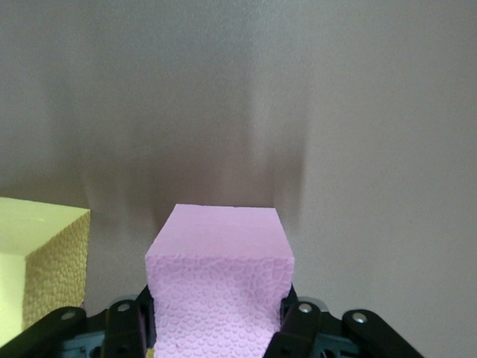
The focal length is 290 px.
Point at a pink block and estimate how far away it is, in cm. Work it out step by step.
Position in the image: (219, 261)
Opposite edges: (147, 281), (291, 281)
Apparent span = 291 - 147 = 144 px
Physical span ~ 6.0 cm
Depth = focal length * physical span / apparent span = 290 * 6.0 / 144 = 12.1 cm
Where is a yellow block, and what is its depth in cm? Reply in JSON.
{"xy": [43, 236], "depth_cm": 12.7}
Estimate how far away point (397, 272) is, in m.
0.194
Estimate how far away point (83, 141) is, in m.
0.159
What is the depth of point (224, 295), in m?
0.122
